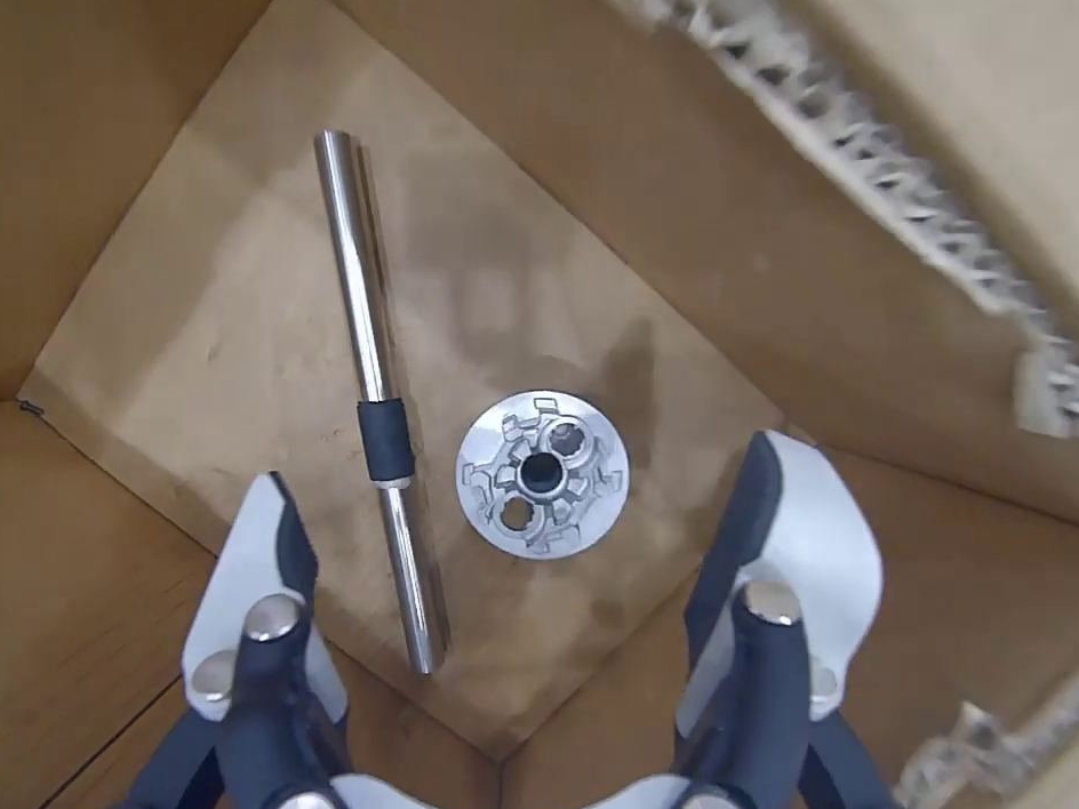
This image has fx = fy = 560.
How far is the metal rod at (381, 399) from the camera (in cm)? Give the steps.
Actual size: about 23.2 cm
Endpoints: (333, 130), (430, 675)
Size in the image = sqrt((430 - 333)^2 + (675 - 130)^2) = 554 px
Distance = focal length * actual size / size in the image = 560 * 23.2 / 554 = 23.5 cm
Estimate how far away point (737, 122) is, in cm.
9.6
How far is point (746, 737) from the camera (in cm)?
7.0
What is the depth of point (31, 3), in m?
0.140
